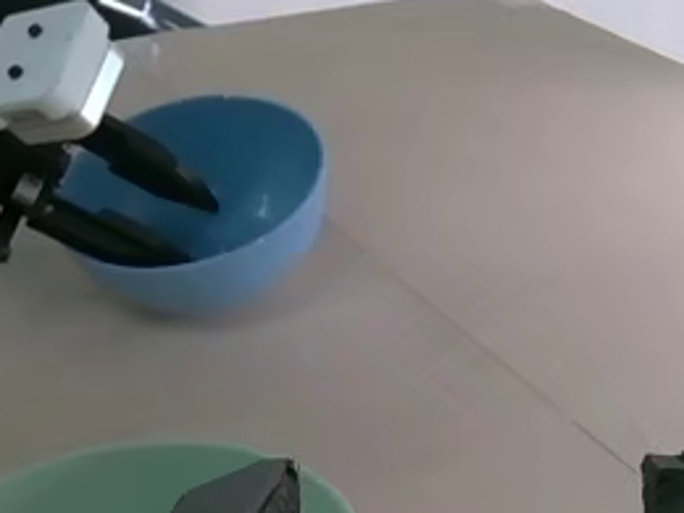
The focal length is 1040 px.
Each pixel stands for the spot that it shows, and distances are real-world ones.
What is the direct line distance between the spot at x=480, y=364 and the spot at x=553, y=453?
0.063 metres.
Please tell me the depth of the spot at x=480, y=364 as seen from the camera.
0.459 metres.
closer to camera: the spot at x=553, y=453 or the spot at x=359, y=293?
The spot at x=553, y=453.
What's the range from the camera to the spot at x=174, y=293?
0.467 metres.
From where this photo was taken, how far away is the spot at x=466, y=380?
0.449 metres.
please estimate depth for the spot at x=430, y=445
0.410 metres.
What's the straight distance from the spot at x=430, y=445 over to the spot at x=174, y=293?
0.137 metres.
How far back from the lens is the spot at x=88, y=253?
0.455 metres.
